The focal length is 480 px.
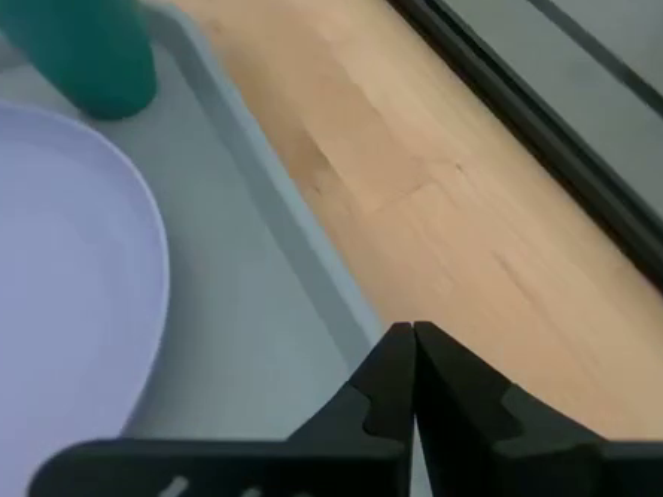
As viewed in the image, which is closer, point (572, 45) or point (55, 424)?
point (55, 424)

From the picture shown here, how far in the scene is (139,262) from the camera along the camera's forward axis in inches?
10.06

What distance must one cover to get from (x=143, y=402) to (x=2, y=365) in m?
0.074

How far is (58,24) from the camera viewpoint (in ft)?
0.831

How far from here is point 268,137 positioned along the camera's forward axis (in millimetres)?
310

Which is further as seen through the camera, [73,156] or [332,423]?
[73,156]

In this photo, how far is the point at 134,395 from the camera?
226mm

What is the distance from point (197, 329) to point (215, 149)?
119 millimetres

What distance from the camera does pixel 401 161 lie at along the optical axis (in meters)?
0.298

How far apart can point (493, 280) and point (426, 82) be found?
0.492ft

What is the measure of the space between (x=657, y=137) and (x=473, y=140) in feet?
4.354

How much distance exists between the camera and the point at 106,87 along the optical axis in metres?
0.296

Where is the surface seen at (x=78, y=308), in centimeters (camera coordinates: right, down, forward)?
(-13.1, 3.1, 25.6)

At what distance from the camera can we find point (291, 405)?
0.232m

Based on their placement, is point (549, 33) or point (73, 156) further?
point (549, 33)

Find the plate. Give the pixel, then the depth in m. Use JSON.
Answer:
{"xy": [3, 271], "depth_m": 0.270}

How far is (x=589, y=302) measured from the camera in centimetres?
25.0

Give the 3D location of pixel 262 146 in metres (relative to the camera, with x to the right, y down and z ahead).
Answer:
(-0.040, -0.061, 0.292)
